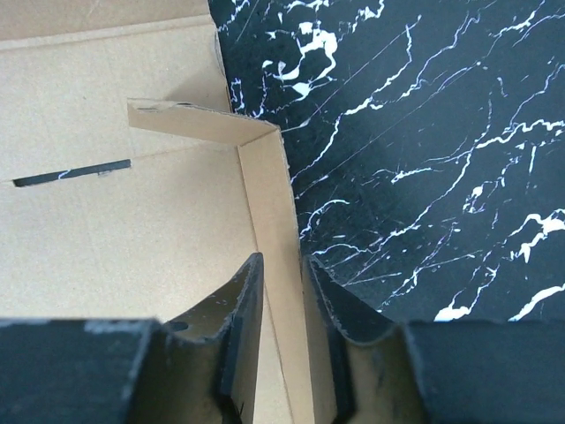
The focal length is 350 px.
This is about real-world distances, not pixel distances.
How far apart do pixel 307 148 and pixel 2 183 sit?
6.33 inches

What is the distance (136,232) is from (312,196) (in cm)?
10.1

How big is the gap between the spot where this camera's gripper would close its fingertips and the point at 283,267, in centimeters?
2.7

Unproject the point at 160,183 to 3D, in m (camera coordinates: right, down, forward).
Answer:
(-0.068, -0.018, 0.187)

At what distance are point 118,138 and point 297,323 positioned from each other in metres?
0.134

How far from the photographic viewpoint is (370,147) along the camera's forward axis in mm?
209

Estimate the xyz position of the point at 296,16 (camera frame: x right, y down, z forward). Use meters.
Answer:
(0.006, -0.112, 0.194)

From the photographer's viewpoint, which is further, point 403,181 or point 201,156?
point 403,181

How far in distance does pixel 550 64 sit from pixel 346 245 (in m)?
0.178

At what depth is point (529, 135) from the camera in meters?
0.225

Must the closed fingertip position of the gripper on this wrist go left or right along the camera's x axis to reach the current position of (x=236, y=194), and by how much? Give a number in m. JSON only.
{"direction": "left", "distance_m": 0.026}

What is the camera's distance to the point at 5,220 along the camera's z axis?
17.4 cm

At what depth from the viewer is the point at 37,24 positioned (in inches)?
6.64

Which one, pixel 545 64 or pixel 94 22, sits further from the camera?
pixel 545 64

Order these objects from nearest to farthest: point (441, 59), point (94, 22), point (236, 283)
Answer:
point (236, 283) → point (94, 22) → point (441, 59)

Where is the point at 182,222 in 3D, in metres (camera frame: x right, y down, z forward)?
(-0.057, 0.004, 0.191)

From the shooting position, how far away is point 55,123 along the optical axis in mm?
174

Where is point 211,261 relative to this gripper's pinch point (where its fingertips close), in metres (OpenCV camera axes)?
(-0.040, 0.006, 0.047)

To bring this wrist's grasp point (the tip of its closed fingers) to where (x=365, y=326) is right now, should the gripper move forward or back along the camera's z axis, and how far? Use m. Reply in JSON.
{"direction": "back", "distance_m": 0.076}

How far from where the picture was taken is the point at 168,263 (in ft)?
0.631

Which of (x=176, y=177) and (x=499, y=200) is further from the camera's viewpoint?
(x=499, y=200)

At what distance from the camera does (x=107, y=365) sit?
32 mm

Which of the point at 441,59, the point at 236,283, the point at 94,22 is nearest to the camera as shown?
the point at 236,283

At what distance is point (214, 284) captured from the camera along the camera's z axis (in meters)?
0.198

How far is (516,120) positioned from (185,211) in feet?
0.707

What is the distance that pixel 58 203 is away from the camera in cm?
17.9

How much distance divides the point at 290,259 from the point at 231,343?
92mm
